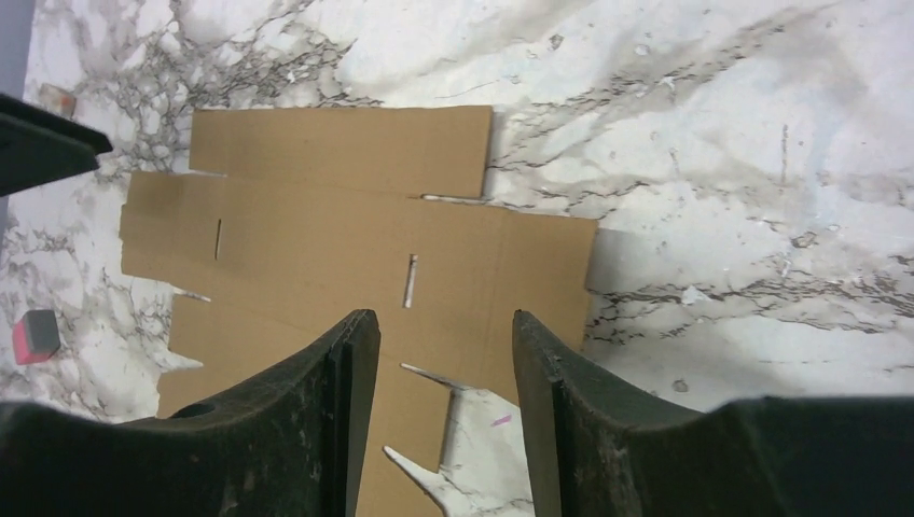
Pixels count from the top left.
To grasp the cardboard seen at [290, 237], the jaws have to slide left.
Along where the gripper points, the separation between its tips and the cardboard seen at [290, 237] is 0.13 meters.
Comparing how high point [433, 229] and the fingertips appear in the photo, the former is higher.
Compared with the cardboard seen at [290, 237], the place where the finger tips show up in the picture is lower.
